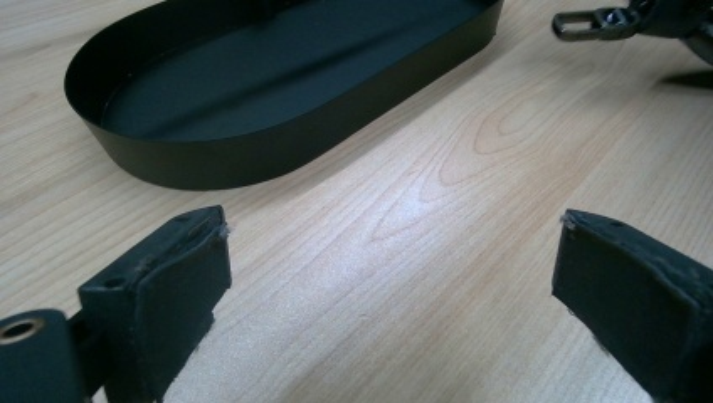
Input: For this image, determine the depth of the surface at [185, 99]. Use a full sentence.
Output: The surface at [185, 99] lies at roughly 21.5 cm from the camera.
Input: For this image, determine the depth of the keychain at pixel [591, 26]. Use a full sentence.
Output: The keychain at pixel [591, 26] lies at roughly 19.8 cm from the camera.
Input: For this image, determine the depth of the tray at pixel [254, 160]. Use a full sentence.
Output: The tray at pixel [254, 160] lies at roughly 16.5 cm from the camera.
Input: For this image, determine the depth of the surface at [414, 321]. Use a full sentence.
Output: The surface at [414, 321] lies at roughly 13.3 cm from the camera.
Input: For this image, determine the depth of the surface at [22, 98]. Use a full sentence.
Output: The surface at [22, 98] lies at roughly 22.2 cm from the camera.
Input: For this image, determine the depth of the surface at [169, 316]. Use a full sentence.
Output: The surface at [169, 316] lies at roughly 6.9 cm from the camera.
Input: Give me the depth of the surface at [375, 262]. Use a full sentence.
Output: The camera sees the surface at [375, 262] at a depth of 14.8 cm.
Input: Which is at less depth: the surface at [132, 293] or the surface at [365, 54]? Use a full sentence.
Output: Comparing the surface at [132, 293] and the surface at [365, 54], the smaller distance from the camera belongs to the surface at [132, 293].
